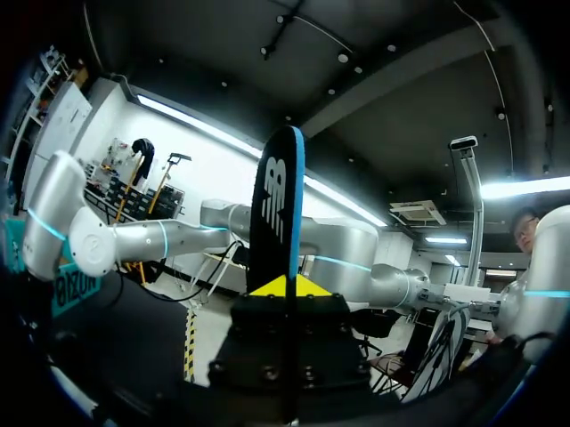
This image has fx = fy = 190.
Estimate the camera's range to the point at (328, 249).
34 centimetres.
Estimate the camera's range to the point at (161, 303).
62 centimetres.
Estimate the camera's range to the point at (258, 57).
183 centimetres.
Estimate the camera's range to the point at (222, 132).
261 centimetres.
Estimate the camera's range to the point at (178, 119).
263 centimetres.
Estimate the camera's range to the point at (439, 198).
289 centimetres.
